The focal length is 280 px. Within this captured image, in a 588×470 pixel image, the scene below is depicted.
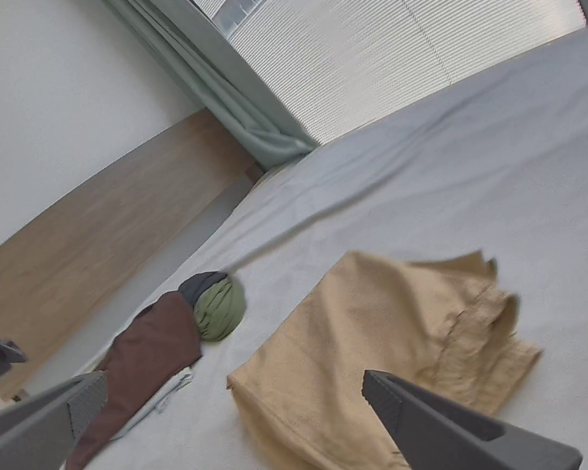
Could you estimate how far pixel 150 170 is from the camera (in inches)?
40.68

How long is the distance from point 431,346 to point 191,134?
4.254ft

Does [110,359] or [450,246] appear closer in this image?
[450,246]

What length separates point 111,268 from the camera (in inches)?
33.10

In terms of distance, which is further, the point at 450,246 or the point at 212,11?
the point at 212,11

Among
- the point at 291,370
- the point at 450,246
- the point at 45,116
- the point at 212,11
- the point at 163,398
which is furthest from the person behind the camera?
the point at 212,11

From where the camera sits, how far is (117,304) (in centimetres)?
85.4

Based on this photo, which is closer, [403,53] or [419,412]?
[419,412]

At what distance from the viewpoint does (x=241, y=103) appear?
47.28 inches

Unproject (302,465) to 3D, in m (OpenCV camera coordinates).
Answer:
(0.016, 0.191, 0.195)

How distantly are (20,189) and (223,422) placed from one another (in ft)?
3.379

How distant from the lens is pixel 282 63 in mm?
1110

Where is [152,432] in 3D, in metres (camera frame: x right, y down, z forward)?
(-0.198, 0.301, 0.329)

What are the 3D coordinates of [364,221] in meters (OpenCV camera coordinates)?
(0.124, -0.023, 0.499)

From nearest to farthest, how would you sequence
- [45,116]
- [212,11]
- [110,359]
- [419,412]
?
1. [419,412]
2. [110,359]
3. [45,116]
4. [212,11]

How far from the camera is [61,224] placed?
74.8 centimetres

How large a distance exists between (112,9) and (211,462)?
6.271 feet

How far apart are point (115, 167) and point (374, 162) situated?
0.928 m

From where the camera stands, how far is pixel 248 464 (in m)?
0.232

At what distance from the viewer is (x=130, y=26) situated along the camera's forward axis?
43.73 inches

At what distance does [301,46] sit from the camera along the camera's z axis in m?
1.042

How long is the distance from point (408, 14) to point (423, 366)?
1.150 meters

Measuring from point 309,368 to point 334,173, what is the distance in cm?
64.9
